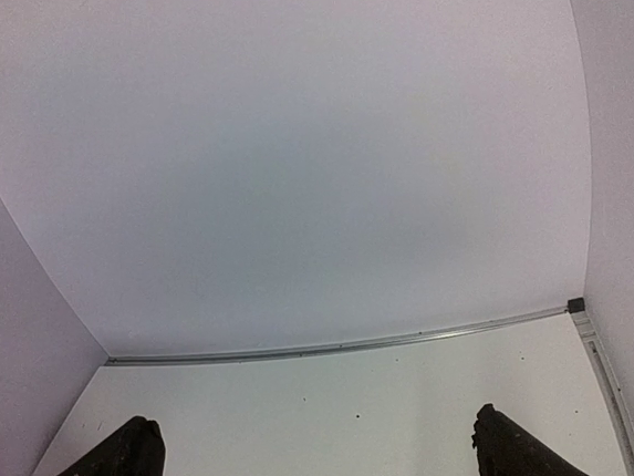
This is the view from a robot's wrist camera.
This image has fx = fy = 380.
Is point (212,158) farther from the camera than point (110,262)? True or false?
false
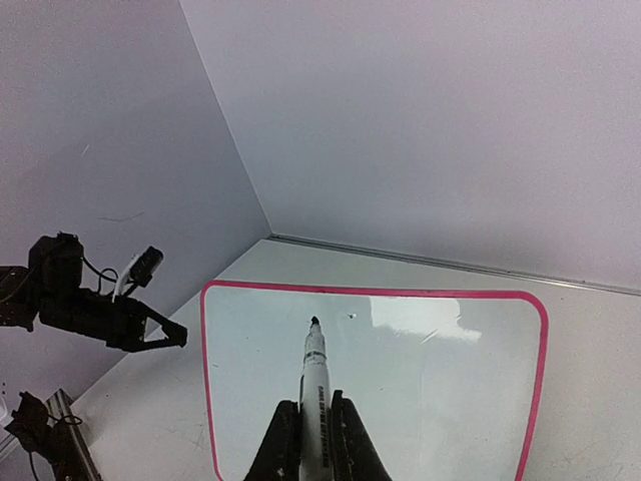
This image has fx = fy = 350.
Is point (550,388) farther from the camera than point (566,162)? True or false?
false
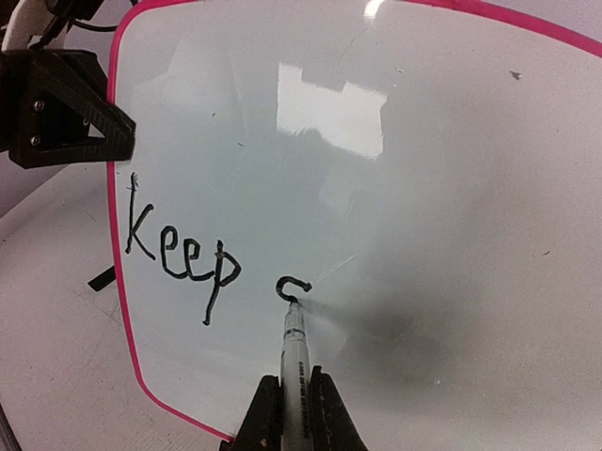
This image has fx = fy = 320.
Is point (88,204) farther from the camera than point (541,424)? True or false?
true
